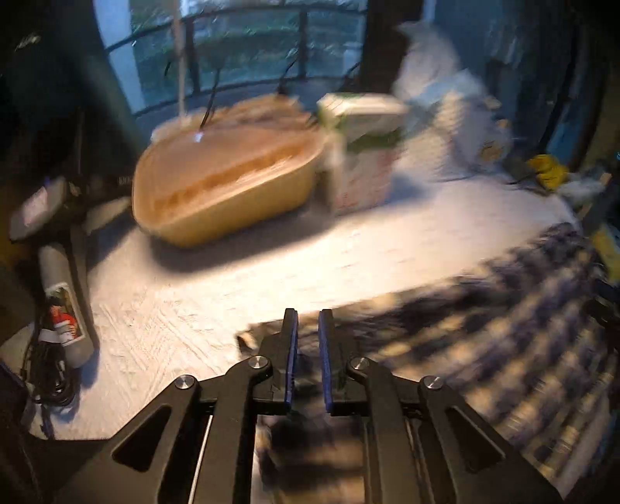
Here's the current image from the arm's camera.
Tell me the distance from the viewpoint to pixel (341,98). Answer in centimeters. 17.9 cm.
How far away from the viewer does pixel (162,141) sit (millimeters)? 192 mm.
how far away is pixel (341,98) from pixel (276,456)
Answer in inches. 10.6 in.
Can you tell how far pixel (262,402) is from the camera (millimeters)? 61 mm.
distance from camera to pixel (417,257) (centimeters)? 20.7 cm.
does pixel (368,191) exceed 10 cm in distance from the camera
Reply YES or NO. YES.
